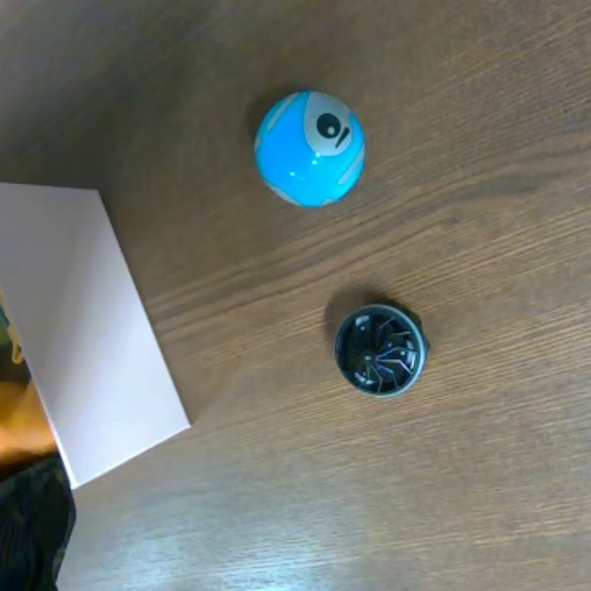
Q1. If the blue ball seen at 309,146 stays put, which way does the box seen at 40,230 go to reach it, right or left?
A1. right

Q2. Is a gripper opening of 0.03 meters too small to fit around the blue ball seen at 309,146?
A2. yes

